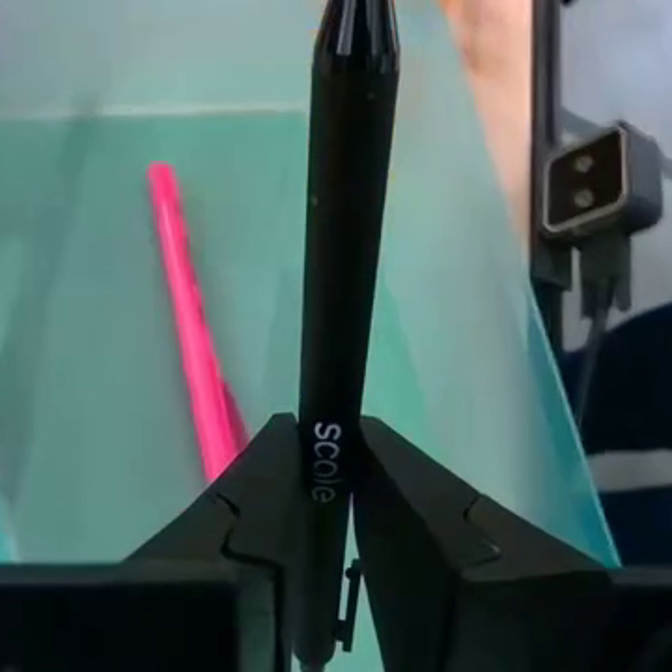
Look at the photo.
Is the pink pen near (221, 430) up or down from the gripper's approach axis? In the tool frame, pointing straight at the pink pen near (221, 430) requires the gripper to move down.
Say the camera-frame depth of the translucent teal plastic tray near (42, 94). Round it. Somewhere near 22 cm.
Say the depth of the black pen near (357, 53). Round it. Somewhere near 7 cm.
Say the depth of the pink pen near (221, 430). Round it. Somewhere near 22 cm.
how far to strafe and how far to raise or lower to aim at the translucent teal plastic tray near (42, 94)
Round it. 10 cm left and 7 cm up to line up with the translucent teal plastic tray near (42, 94).
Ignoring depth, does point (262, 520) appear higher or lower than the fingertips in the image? Point (262, 520) is lower in the image.
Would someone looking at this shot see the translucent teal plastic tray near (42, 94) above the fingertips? Yes.
